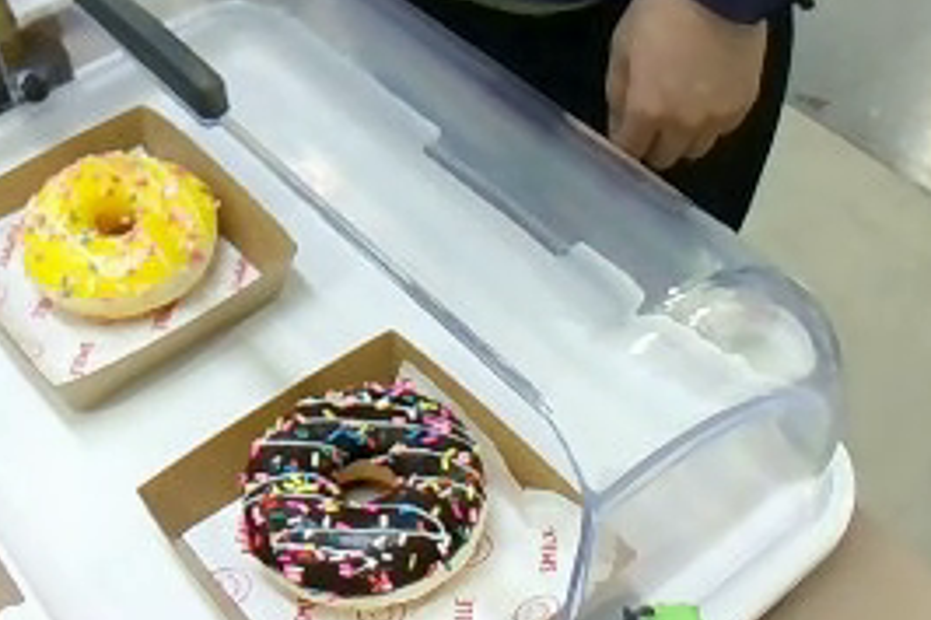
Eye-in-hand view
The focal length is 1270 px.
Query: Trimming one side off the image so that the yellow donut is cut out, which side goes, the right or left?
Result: left
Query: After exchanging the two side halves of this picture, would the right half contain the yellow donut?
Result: yes
